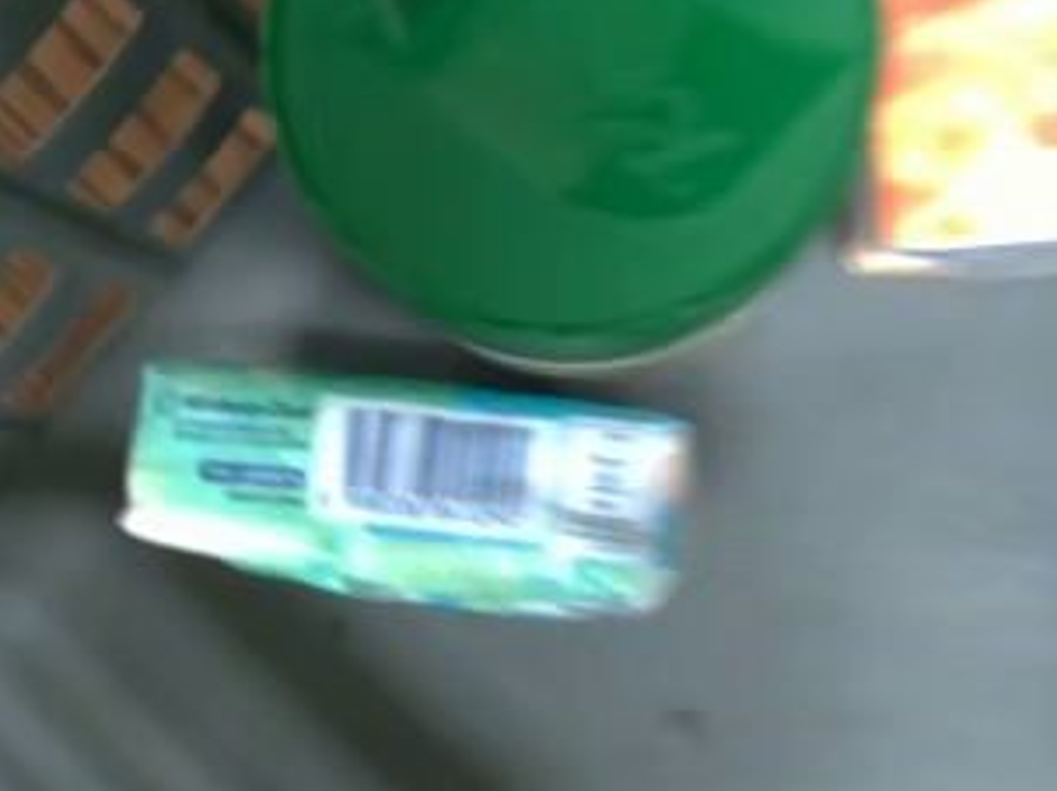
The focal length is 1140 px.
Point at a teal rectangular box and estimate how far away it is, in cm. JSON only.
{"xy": [372, 488], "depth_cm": 15.7}
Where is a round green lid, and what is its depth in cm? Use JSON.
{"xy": [575, 1], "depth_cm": 12.1}
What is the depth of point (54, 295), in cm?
17.1
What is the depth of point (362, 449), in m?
0.158
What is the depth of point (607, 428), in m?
0.153
